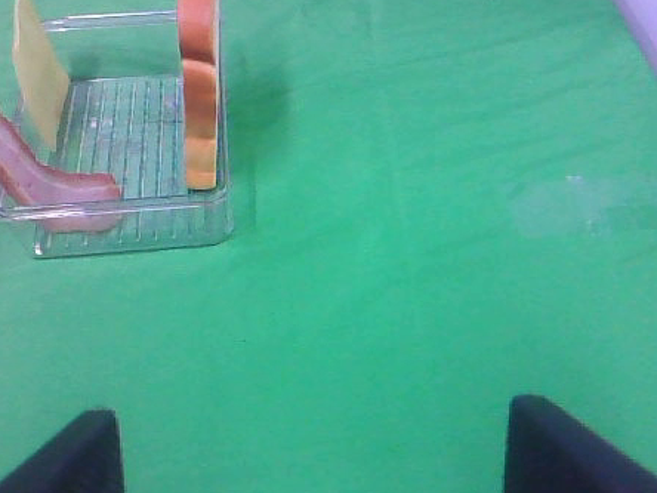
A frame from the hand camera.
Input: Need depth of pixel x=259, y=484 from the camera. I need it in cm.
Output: About 36.0 cm
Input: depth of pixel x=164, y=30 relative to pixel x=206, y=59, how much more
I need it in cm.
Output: About 18.6 cm
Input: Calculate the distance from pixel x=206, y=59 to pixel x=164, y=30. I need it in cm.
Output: About 20.8 cm
